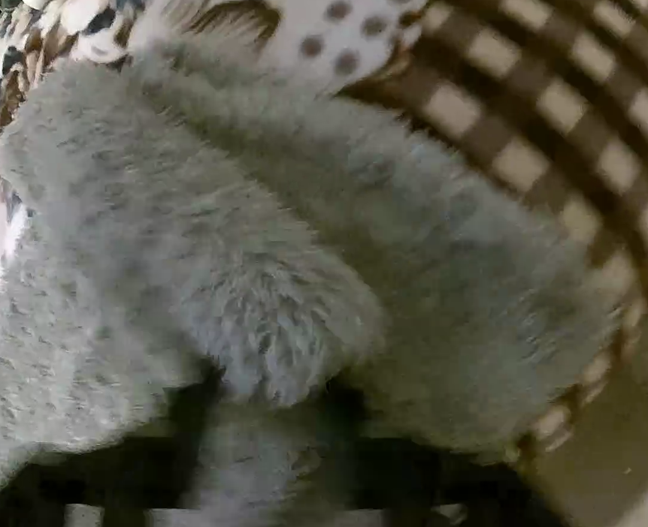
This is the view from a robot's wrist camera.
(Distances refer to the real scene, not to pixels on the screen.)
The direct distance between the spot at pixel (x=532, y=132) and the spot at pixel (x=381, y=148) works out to 4.6 centimeters.
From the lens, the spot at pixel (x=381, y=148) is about 10.2 centimeters away.
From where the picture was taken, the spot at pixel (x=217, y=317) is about 9.1 centimeters away.
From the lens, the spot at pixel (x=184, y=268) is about 9.2 centimeters away.
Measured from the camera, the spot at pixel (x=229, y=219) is 9.4 centimeters away.
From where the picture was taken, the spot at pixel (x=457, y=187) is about 9.7 centimeters away.
